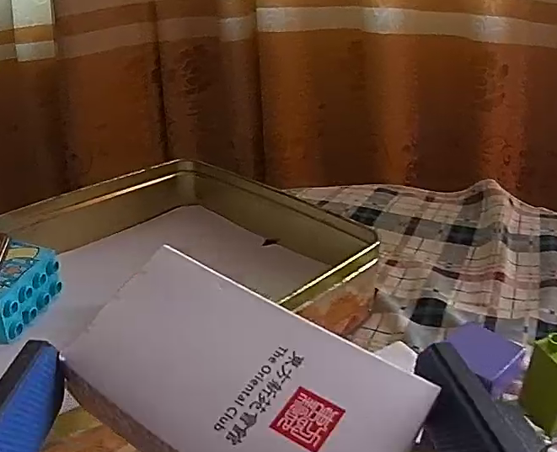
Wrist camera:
- distance camera to the tray at pixel (x=315, y=231): 345 millimeters
- the blue brick at pixel (x=25, y=289) depth estimate: 275 millimeters
- distant one of the red seal at pixel (x=307, y=421), the spot at pixel (x=132, y=114): the spot at pixel (x=132, y=114)
- sensor-to-purple block at pixel (x=488, y=351) distance: 248 millimeters
- the red seal at pixel (x=307, y=421) distance from the purple block at pixel (x=488, y=351): 185 millimeters
- closer one (the spot at pixel (x=307, y=43), the spot at pixel (x=554, y=264)): the spot at pixel (x=554, y=264)
- the spot at pixel (x=465, y=89)-to-spot at pixel (x=0, y=160) depth gap: 361 millimeters
